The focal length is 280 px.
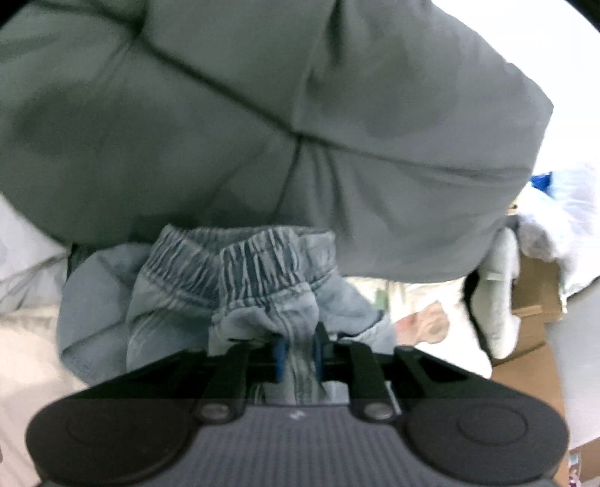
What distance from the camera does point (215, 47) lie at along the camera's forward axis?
0.465 ft

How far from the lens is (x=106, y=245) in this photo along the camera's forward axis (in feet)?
0.784

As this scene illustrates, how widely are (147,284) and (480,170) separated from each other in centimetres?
39.2

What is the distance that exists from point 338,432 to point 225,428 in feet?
0.080

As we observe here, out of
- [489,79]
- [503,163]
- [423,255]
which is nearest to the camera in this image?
[489,79]

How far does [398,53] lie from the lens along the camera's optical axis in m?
0.171

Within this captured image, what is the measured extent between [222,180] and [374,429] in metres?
0.229

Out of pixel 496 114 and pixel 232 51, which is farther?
pixel 496 114

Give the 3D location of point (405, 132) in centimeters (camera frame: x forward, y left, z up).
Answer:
(23.0, -10.2, 12.7)

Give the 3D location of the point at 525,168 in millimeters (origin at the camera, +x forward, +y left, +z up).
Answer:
(312, -362, 154)

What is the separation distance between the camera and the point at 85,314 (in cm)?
21.0

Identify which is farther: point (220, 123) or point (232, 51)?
point (220, 123)

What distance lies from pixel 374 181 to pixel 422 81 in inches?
4.60

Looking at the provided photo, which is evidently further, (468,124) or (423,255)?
(423,255)

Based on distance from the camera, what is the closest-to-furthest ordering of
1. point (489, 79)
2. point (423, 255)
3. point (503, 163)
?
point (489, 79) → point (503, 163) → point (423, 255)

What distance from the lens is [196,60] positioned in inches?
5.80

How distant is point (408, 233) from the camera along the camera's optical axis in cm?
34.4

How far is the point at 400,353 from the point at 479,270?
0.483 metres

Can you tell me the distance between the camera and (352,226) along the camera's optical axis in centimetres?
31.3

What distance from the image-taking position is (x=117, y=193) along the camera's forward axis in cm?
19.4

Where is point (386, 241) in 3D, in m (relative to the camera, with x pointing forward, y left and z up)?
(0.347, -0.114, 0.030)

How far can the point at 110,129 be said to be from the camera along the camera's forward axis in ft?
0.515

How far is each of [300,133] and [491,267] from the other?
1.428ft
